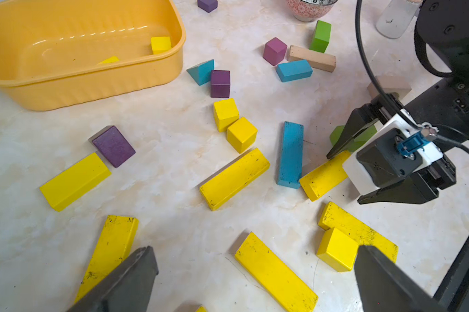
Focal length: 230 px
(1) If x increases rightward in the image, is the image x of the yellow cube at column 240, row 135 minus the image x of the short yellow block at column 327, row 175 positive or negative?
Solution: Negative
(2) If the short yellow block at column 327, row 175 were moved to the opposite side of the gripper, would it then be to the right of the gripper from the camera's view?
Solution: No
